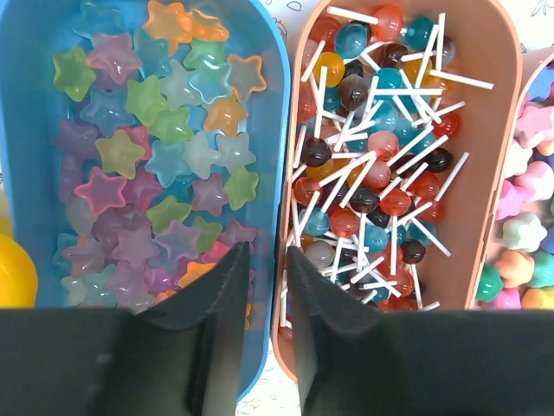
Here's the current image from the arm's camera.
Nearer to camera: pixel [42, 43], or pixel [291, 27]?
pixel [42, 43]
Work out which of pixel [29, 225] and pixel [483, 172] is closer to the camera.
pixel [29, 225]
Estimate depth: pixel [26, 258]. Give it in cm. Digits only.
11.6
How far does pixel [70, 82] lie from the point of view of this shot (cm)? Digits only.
14.0
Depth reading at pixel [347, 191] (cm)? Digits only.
16.0
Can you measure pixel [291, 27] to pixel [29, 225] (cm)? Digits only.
14.4
